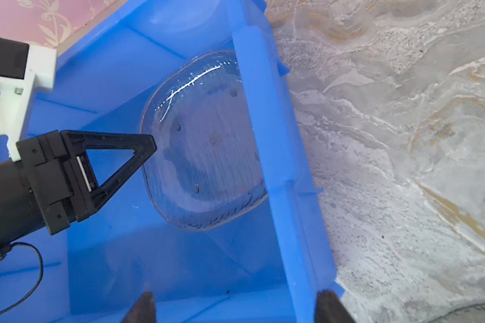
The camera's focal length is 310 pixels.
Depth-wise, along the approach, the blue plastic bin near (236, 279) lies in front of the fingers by 5.0 in.
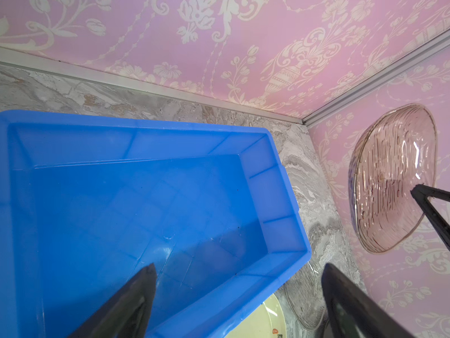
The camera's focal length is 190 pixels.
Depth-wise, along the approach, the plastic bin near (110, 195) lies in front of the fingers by 6.0 in.
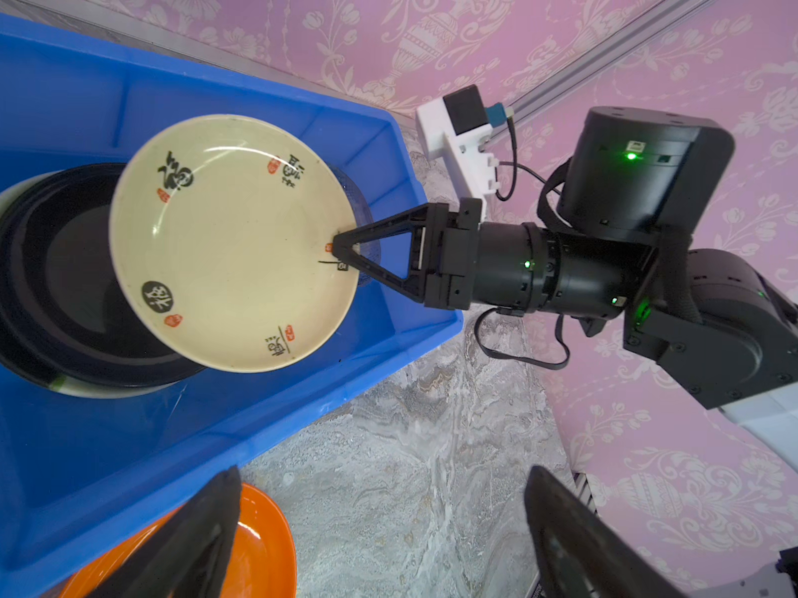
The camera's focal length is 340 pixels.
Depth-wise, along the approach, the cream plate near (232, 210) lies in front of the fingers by 6.3 in.
